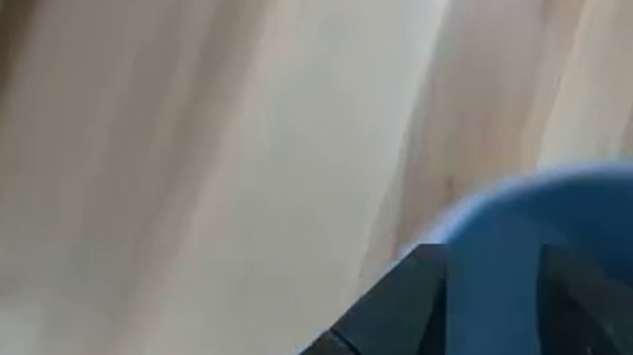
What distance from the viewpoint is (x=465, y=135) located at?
8.75 inches

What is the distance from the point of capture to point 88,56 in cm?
23.2

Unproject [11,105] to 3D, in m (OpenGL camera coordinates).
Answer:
(-0.093, 0.023, -0.232)

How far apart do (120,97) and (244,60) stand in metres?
0.040

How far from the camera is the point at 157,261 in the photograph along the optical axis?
228 millimetres

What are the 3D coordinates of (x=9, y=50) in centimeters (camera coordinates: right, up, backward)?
(-9.4, 4.0, -23.3)

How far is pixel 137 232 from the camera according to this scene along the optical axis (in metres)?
0.228

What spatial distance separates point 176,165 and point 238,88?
3.1 centimetres

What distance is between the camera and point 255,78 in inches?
8.97

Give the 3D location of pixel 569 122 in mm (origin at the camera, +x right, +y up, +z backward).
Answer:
(84, 18, -220)

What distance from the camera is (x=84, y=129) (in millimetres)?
231

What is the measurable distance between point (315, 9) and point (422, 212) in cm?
7.5

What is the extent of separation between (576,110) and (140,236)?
0.146m

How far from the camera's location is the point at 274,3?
0.228 metres

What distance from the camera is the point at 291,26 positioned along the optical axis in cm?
22.8

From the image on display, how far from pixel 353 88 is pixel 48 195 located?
0.328ft

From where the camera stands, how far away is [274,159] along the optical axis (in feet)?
0.742

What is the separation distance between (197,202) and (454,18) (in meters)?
0.102
